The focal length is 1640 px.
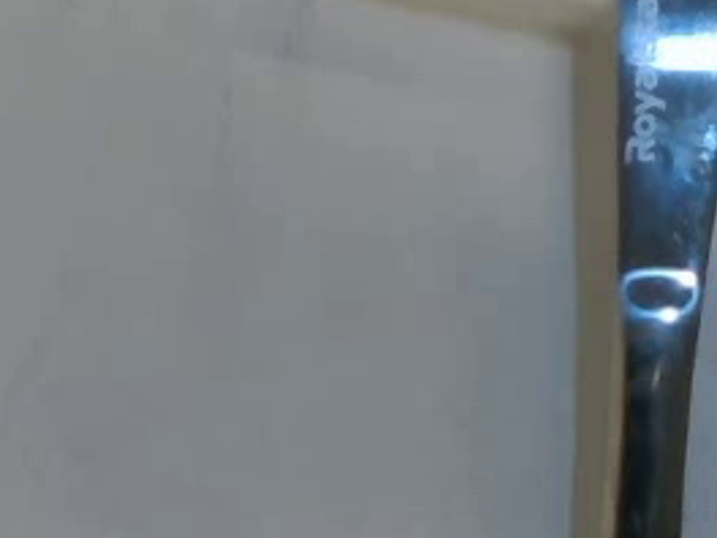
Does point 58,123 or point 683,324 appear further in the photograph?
point 58,123

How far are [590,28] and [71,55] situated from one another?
0.247 ft

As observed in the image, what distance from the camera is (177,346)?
23.6cm

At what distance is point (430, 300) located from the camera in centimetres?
23.4

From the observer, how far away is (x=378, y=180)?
23.7cm

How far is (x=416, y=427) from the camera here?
23.2 centimetres

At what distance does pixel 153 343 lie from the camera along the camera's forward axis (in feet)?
0.777

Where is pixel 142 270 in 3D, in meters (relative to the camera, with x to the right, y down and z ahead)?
(-0.031, 0.000, 0.238)

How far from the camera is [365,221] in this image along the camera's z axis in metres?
0.236

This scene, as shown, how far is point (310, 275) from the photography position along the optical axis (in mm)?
236

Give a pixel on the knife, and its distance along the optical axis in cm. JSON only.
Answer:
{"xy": [658, 313], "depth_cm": 22.3}

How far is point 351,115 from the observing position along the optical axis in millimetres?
239

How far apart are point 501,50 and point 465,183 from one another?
0.77 inches

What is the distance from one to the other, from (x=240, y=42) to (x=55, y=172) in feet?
0.109

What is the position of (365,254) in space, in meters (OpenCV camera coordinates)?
(0.001, -0.002, 0.236)
